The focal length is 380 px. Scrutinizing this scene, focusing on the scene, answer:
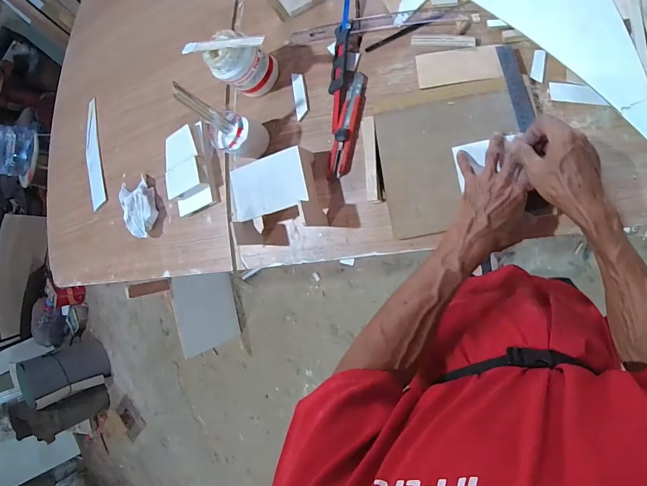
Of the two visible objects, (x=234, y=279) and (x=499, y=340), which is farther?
(x=234, y=279)

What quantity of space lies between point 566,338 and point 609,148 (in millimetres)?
302

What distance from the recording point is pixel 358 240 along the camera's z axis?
56.4cm

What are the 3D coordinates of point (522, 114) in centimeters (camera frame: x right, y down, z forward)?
(26.7, -18.3, 44.5)

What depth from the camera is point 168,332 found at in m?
1.767

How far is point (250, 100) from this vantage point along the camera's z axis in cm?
62.1

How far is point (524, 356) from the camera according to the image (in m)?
0.337

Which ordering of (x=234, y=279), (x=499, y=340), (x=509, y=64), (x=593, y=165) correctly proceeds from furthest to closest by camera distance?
(x=234, y=279) > (x=509, y=64) > (x=499, y=340) > (x=593, y=165)

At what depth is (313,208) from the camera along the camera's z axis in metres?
0.582

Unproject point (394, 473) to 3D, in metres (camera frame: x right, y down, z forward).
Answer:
(0.036, 0.154, 0.214)

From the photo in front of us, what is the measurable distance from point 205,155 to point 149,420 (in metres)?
1.828

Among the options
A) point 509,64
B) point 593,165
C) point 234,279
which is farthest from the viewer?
point 234,279

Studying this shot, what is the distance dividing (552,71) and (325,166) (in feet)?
1.253

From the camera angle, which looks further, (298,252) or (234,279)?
(234,279)

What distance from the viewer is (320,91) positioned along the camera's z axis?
578mm

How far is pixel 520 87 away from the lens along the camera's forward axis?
1.468 feet

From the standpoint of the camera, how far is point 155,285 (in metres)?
1.076

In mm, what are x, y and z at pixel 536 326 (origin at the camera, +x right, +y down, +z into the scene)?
(231, 96, 362)

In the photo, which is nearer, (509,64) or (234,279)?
(509,64)

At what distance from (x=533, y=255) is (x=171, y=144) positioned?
114.3 centimetres

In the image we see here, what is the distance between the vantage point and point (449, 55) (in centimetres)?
49.1

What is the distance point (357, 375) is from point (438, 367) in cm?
10.2

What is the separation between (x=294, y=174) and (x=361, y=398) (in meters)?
0.331
